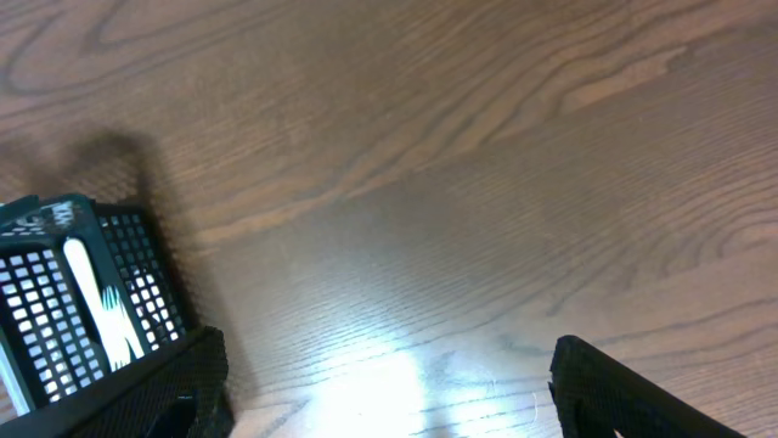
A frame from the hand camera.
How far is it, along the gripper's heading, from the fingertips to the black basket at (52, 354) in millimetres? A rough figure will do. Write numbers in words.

Two hundred thirteen millimetres

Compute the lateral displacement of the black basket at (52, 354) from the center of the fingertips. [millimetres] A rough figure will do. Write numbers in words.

Left three hundred twenty-two millimetres

